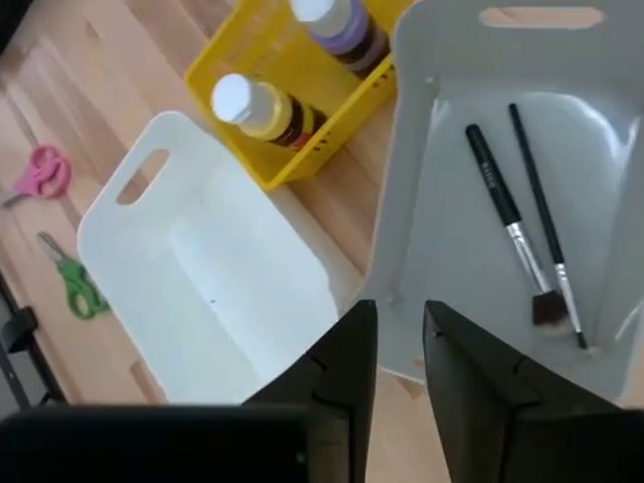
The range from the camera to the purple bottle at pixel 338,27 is 23.3 centimetres.
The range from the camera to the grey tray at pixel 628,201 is 23.2 centimetres.
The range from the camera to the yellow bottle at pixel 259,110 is 25.0 centimetres.
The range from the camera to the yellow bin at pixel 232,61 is 32.7 centimetres.
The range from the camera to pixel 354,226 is 32.3 centimetres.
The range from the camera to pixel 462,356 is 7.3 centimetres.
